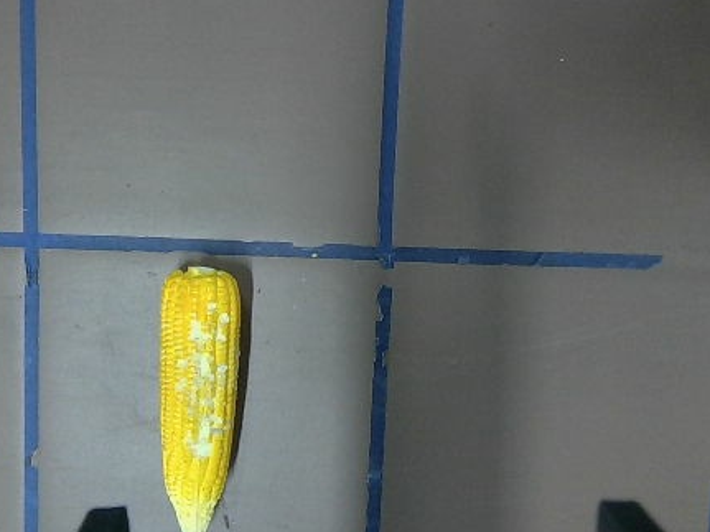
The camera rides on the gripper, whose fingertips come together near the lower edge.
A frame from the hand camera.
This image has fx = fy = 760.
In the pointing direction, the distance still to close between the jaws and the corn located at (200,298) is 32 cm.
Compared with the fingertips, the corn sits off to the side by 8 cm left.
